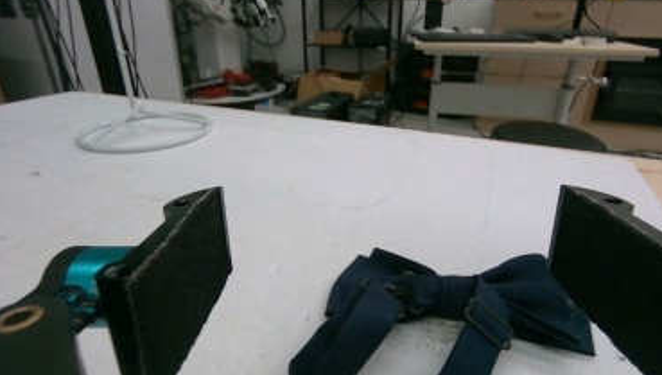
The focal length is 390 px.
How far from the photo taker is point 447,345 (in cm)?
16.8

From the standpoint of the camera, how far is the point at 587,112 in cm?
227.1

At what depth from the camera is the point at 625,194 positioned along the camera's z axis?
297 millimetres

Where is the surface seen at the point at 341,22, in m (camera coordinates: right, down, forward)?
(0.097, -1.437, 3.402)

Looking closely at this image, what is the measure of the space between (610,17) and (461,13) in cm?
98.5

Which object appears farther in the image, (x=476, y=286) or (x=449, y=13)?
(x=449, y=13)

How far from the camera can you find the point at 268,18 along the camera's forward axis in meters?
3.126

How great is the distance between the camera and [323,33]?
3220 millimetres

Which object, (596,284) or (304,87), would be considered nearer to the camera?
(596,284)

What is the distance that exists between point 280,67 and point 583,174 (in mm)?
3634

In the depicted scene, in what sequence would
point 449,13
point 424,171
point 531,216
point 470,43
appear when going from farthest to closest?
point 449,13 > point 470,43 > point 424,171 > point 531,216

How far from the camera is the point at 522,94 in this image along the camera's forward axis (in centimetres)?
182.2

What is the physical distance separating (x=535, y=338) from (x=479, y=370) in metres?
0.048

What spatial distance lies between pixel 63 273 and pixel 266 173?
27.4 centimetres

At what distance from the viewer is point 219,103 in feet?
9.669

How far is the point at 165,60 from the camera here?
198.7cm

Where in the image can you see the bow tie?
(456, 304)

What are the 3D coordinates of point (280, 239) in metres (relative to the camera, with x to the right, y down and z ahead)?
(-0.031, 0.033, 0.248)
